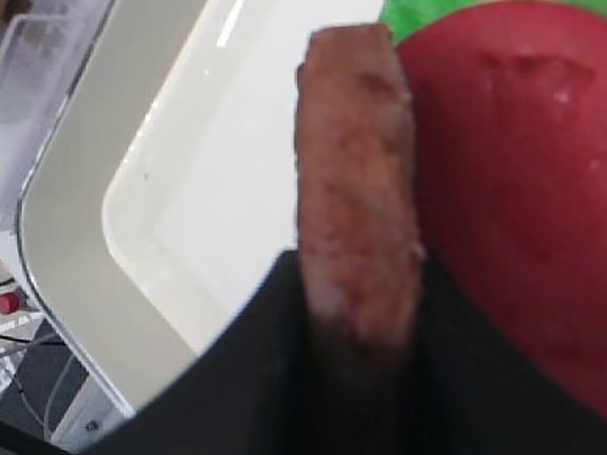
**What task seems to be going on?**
The gripper seems to be moving a food-like item over a tray.

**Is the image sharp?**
No, it's rather blurry.

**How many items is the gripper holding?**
It appears to be holding one item.

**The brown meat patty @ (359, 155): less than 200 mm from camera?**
yes

